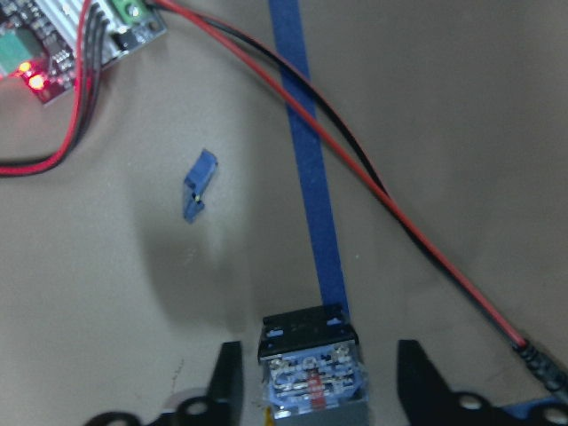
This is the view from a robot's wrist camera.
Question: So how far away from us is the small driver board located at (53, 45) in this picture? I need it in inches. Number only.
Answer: 5.2

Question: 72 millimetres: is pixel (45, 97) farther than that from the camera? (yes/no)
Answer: yes

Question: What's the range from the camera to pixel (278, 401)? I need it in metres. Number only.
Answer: 0.144

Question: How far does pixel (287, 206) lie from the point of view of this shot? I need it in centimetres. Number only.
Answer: 15.6

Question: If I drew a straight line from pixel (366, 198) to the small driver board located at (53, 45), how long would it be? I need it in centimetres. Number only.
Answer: 11.9

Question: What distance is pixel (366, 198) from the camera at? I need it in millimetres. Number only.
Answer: 157

